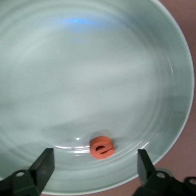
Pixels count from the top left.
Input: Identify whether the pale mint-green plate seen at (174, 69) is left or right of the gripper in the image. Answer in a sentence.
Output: Aligning the TCP with the pale mint-green plate seen at (174, 69) requires a shift to the right.
